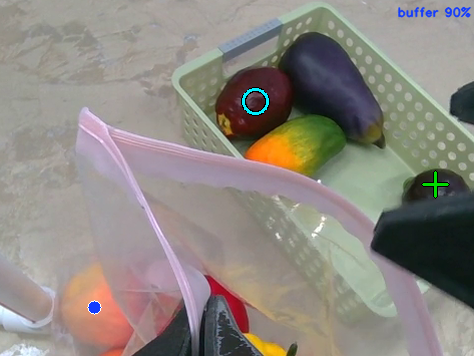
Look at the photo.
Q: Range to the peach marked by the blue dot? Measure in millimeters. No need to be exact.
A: around 323 mm
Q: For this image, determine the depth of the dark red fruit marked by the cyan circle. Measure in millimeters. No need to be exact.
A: around 426 mm
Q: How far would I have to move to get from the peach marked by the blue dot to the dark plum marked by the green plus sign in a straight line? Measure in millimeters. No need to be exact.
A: around 334 mm
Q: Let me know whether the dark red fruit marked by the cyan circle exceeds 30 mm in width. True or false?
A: true
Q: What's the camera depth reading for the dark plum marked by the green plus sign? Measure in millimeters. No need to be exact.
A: around 420 mm
